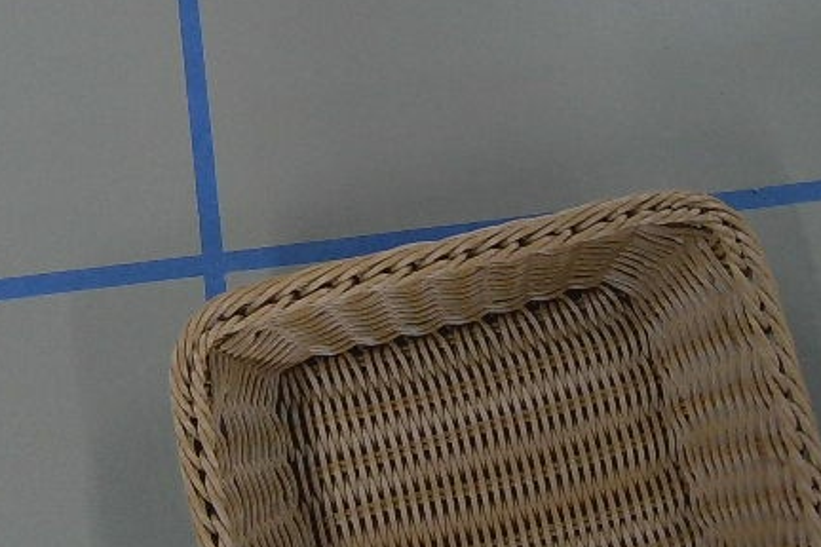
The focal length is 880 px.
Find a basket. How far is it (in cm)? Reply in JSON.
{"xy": [523, 490], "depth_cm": 39.5}
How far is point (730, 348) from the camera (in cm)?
37.2
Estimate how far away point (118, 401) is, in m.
0.411
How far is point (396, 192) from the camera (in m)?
0.437
